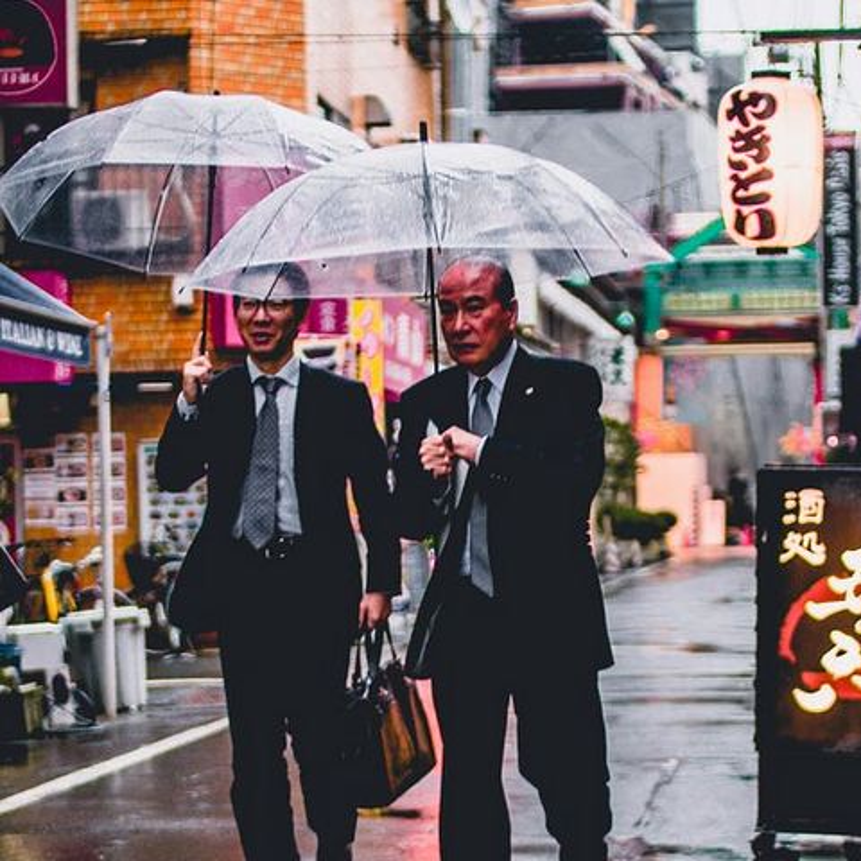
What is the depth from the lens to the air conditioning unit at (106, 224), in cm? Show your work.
Opposite edges: (71, 220), (152, 220)
Actual span across the line of sight ≈ 35.4 cm
Span in the image = 152 − 71 = 81 px
Focal length ≈ 1680 px
Distance = focal length × actual span ÷ span in the image = 1680 × 35.4 ÷ 81 = 734.2 cm
